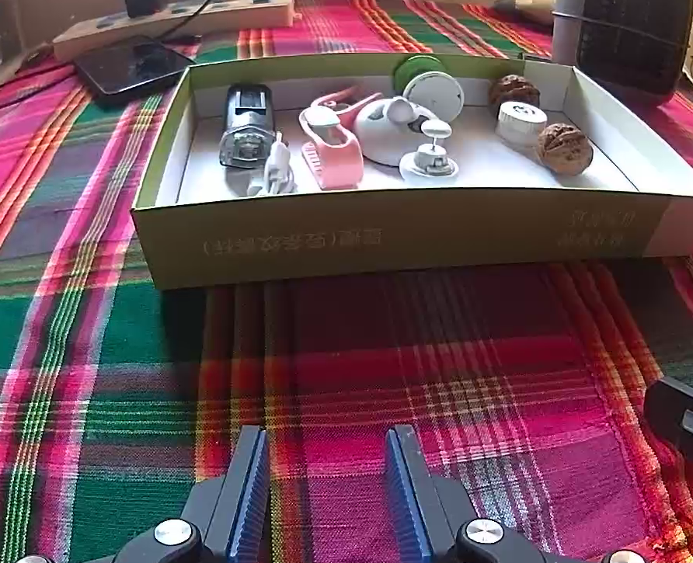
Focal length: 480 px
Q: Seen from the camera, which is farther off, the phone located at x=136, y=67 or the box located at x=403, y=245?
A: the phone
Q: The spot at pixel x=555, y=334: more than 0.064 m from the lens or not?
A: yep
